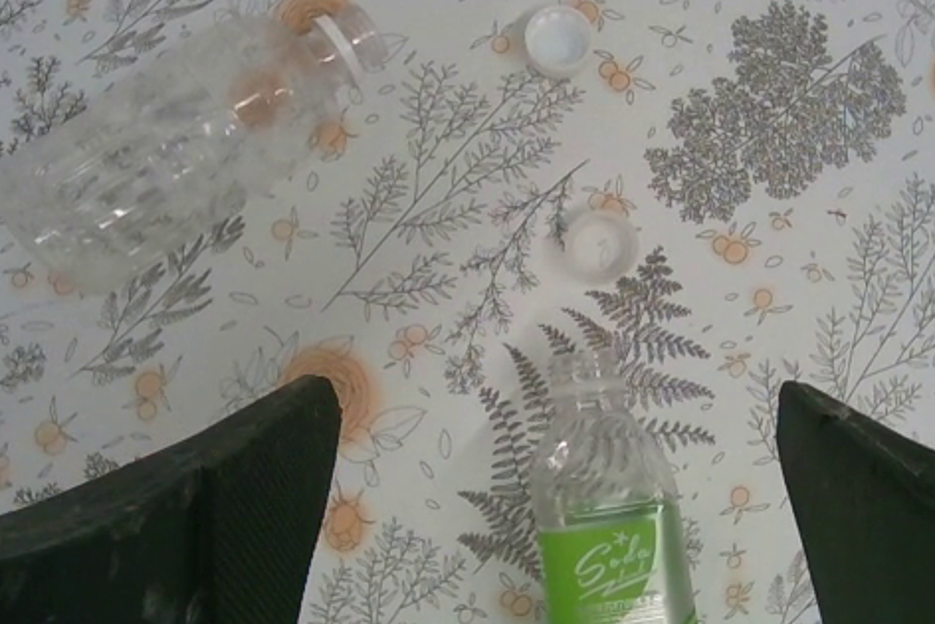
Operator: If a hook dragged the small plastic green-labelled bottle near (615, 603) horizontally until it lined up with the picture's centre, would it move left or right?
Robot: Left.
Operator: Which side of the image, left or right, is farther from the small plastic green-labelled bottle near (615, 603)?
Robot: Left.
